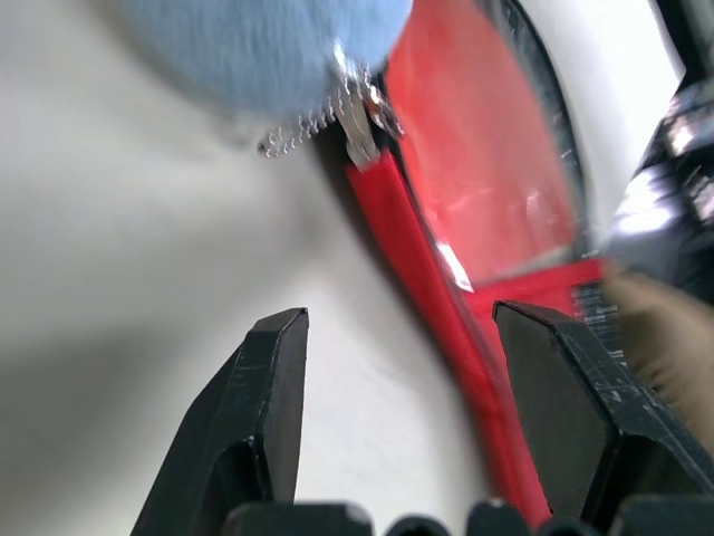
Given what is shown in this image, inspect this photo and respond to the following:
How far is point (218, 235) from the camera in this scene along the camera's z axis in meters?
0.130

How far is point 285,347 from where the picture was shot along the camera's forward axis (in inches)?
3.21

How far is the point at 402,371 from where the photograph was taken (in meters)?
0.167

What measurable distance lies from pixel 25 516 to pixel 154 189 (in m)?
0.080

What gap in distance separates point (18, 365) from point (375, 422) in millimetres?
105

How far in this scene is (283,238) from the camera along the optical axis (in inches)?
5.65

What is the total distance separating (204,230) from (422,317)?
0.093 meters

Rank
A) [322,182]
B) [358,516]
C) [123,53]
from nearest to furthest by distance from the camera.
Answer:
[358,516]
[123,53]
[322,182]

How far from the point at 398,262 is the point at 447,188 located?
0.135ft

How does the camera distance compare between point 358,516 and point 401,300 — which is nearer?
point 358,516

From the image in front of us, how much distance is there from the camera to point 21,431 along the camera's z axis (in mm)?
93

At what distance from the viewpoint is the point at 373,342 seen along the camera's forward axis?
0.527 feet

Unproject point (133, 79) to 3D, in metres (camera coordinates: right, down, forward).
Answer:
(-0.060, -0.052, 0.118)

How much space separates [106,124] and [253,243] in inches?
1.99

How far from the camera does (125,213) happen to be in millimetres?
115

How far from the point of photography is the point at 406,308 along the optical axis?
0.575 ft

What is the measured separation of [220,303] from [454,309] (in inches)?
3.54

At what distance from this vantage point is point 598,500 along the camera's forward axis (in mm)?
64

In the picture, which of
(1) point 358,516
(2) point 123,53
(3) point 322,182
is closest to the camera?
(1) point 358,516

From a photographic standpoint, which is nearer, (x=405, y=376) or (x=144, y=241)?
(x=144, y=241)

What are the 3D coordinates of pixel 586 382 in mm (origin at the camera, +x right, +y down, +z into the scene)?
(36, 17, 68)

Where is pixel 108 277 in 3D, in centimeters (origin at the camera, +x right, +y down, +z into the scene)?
(-6.2, 0.2, 11.0)

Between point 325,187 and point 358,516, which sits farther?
point 325,187
